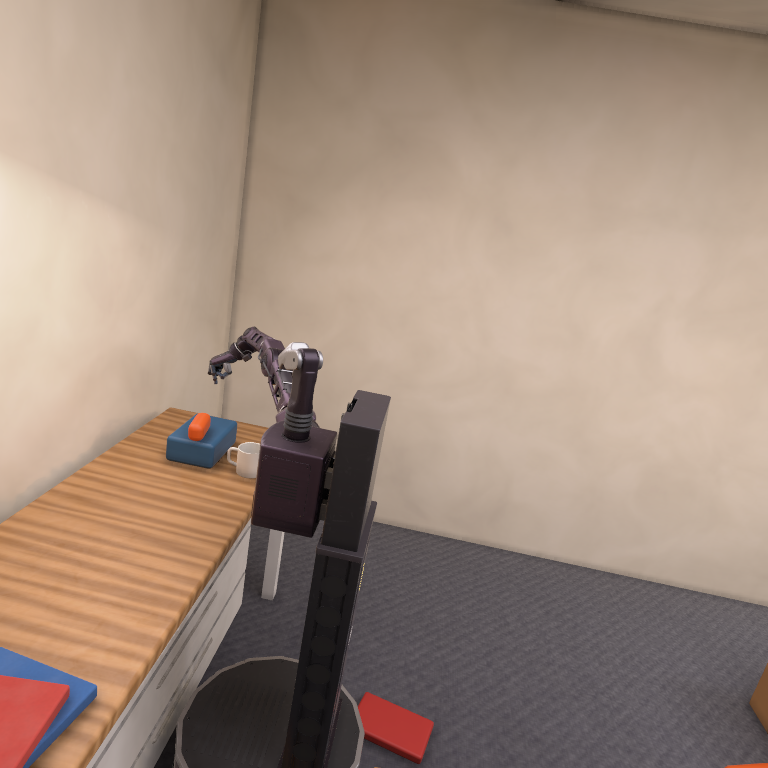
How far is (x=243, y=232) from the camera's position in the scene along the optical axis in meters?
2.838

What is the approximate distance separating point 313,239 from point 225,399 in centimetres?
98.2

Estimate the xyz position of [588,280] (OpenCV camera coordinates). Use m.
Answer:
(0.966, -0.489, 2.720)

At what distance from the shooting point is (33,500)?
1.644 meters

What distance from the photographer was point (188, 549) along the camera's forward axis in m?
1.472

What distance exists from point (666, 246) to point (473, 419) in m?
1.212

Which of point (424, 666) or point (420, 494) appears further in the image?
point (420, 494)

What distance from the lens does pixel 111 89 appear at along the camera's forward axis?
1.621 m

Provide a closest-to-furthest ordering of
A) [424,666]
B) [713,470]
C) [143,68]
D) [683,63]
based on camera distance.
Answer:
[143,68], [424,666], [683,63], [713,470]

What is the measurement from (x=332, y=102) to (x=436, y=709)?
8.368 ft

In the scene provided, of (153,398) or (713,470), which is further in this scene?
(713,470)

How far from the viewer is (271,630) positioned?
90.34 inches

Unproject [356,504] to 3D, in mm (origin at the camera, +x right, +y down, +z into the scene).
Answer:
(-60, 264, 1263)

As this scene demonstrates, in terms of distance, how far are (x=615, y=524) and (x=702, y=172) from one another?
5.782ft

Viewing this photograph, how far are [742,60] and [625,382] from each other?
4.737ft

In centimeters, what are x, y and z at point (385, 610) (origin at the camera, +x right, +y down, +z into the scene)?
(0.7, 99.3, 252.5)

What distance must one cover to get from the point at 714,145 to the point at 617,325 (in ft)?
2.821

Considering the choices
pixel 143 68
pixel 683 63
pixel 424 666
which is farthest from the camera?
pixel 683 63

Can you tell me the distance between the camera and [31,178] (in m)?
1.386

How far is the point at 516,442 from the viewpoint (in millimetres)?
2986

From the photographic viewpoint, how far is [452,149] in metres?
2.626

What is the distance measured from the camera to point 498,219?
268.9 centimetres

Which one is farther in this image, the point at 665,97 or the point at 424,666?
the point at 665,97
